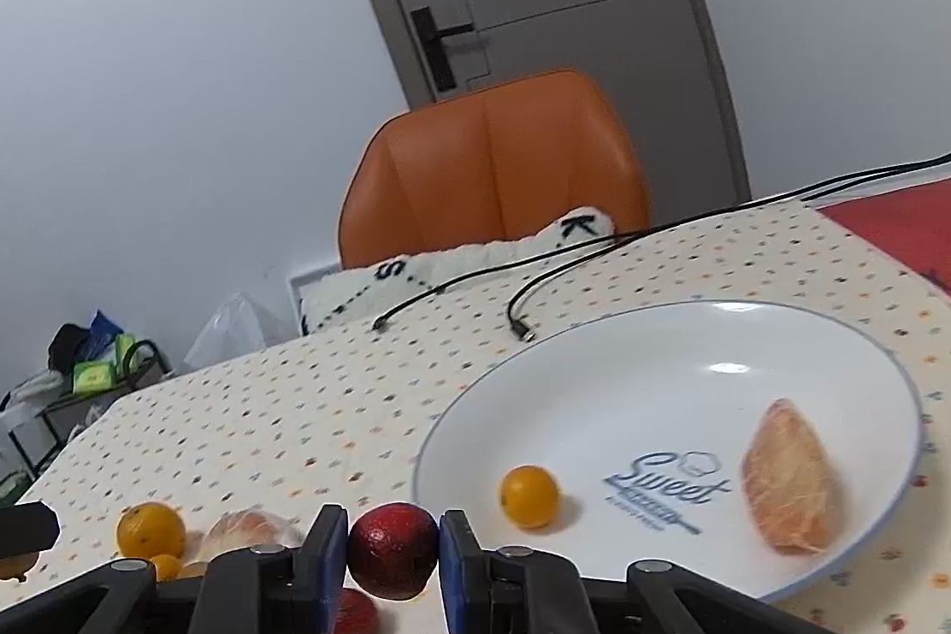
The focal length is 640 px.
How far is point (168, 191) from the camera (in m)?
1.784
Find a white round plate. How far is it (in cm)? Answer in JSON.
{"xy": [666, 393], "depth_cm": 29.5}
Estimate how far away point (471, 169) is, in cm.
92.6
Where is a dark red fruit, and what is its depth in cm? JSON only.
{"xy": [390, 551], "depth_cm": 12.7}
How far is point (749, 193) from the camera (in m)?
1.604
